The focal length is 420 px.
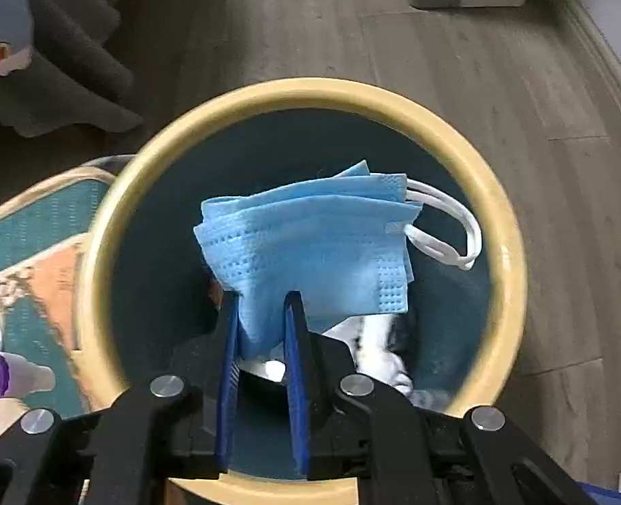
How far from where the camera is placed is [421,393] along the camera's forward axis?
31.3 cm

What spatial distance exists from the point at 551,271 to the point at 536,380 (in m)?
0.132

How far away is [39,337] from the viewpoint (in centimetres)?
25.5

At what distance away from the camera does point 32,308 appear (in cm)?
26.3

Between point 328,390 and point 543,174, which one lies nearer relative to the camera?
point 328,390

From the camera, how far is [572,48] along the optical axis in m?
0.549

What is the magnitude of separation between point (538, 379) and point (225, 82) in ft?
2.022

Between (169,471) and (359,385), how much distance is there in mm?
41

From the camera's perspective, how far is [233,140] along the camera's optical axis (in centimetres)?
28.3

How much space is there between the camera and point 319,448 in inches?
2.78

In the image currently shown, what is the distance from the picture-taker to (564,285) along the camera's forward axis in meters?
0.445

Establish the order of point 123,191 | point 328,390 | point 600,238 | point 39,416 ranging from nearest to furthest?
point 39,416 < point 328,390 < point 123,191 < point 600,238

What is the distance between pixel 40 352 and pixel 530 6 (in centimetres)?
88.4

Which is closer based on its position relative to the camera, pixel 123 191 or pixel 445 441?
pixel 445 441

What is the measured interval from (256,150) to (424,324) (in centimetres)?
19.8

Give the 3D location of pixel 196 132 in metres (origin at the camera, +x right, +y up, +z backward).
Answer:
(-0.076, 0.080, -0.266)

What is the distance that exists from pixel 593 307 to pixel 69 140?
0.791 metres

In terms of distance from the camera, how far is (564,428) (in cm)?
38.8

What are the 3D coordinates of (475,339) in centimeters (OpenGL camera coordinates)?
(9.2, -4.9, -21.8)

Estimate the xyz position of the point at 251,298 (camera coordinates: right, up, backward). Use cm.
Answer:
(-1.5, -1.2, -10.7)

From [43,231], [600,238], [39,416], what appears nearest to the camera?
[39,416]

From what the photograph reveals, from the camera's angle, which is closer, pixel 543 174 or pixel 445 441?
pixel 445 441

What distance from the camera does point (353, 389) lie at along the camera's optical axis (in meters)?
0.082
